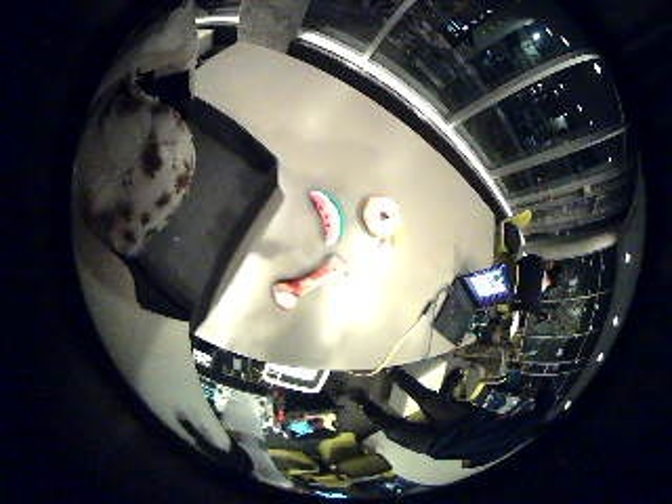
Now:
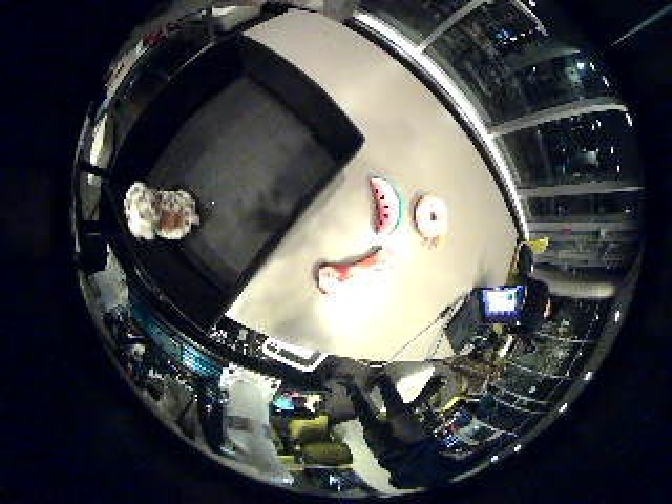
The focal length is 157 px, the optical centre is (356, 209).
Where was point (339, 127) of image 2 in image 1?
[260, 153]
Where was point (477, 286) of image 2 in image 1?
[458, 275]
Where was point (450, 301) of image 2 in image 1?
[430, 296]
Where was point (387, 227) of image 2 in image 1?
[332, 236]
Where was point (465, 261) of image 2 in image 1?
[436, 253]
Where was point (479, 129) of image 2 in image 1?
[437, 122]
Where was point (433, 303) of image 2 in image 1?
[410, 301]
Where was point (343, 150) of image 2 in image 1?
[272, 172]
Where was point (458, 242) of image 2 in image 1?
[423, 236]
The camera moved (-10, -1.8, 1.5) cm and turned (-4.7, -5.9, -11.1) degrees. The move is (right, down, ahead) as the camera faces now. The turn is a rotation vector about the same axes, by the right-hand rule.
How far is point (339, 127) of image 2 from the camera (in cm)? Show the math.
In image 1: (260, 153)
Lens distortion: too large to triangulate
Estimated depth ≈ 25.2 cm
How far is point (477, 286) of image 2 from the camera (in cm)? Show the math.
In image 1: (458, 275)
Lens distortion: too large to triangulate
Estimated depth ≈ 58.6 cm
